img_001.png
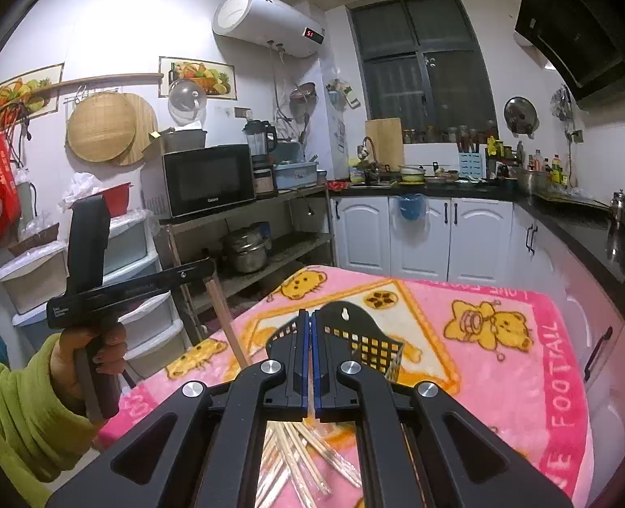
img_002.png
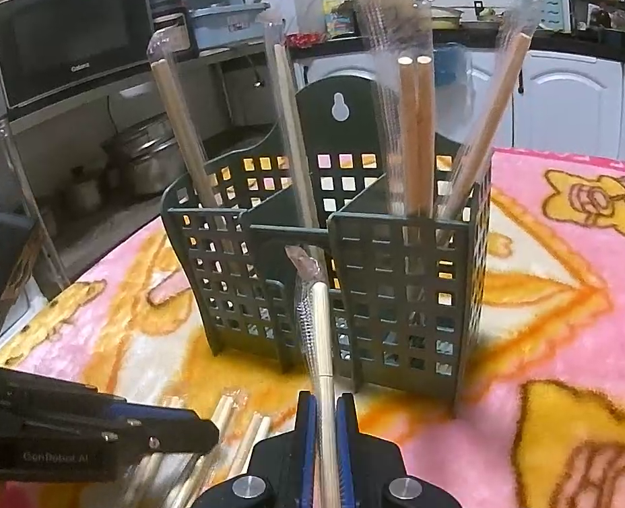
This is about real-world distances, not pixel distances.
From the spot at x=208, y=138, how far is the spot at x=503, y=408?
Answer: 1.67 m
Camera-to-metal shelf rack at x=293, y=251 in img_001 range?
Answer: 1.52 m
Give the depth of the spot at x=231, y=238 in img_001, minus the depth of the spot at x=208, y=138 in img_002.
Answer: -0.45 m
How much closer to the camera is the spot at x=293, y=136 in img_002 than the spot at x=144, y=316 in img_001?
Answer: 0.54 m
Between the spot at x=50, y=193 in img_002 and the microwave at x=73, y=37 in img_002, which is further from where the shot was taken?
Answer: the spot at x=50, y=193 in img_002
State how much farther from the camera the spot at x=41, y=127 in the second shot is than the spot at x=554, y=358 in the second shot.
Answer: 0.83 m
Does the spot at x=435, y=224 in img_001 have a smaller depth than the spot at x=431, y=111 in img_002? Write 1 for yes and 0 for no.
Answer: 0
